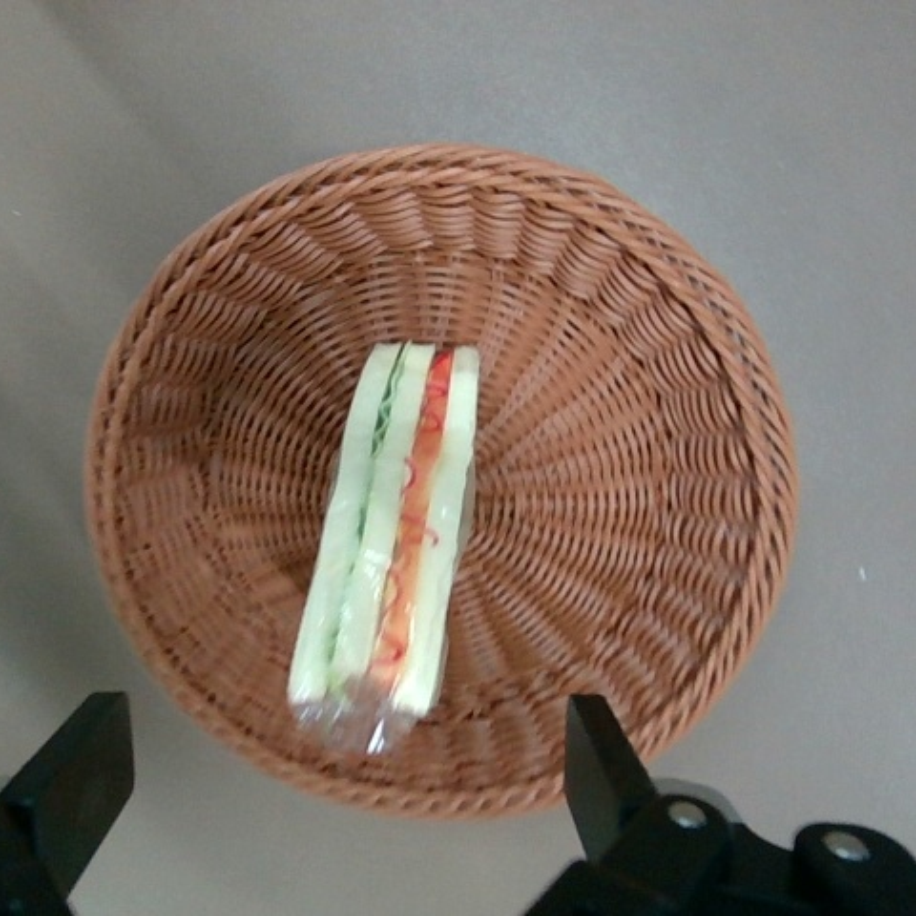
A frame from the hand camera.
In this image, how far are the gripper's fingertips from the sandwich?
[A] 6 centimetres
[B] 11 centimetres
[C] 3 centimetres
B
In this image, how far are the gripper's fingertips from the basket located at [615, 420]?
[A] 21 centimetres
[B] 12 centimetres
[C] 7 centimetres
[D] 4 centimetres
A
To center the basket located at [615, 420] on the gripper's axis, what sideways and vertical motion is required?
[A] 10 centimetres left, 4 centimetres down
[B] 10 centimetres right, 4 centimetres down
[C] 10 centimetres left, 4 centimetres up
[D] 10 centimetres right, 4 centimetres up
D
